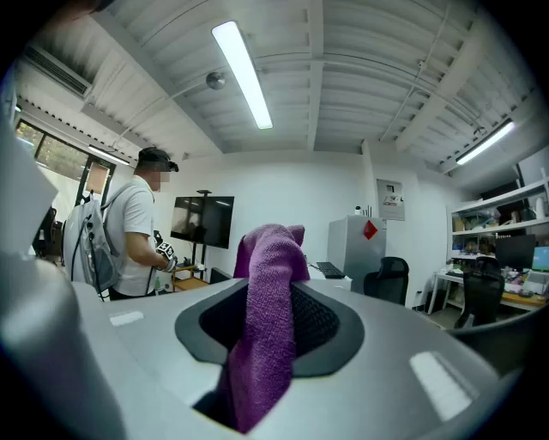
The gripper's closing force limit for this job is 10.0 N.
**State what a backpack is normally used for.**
A backpack is normally used for carrying belongings on a person's back.

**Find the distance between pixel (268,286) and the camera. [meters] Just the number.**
0.08

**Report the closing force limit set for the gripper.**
The closing force limit is 10.0 N.

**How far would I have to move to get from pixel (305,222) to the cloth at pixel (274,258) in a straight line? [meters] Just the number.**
1.65

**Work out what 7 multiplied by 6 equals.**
7 multiplied by 6 equals 42.

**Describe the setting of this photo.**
It is an indoor office or workshop room with white walls, desks, shelves and ceiling lights.

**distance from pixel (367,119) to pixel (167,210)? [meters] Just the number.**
3.65

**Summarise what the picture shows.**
A purple cloth is in front of the camera in a white-walled room, with a person wearing a cap and backpack standing to the left and chairs, desks and shelves to the right.

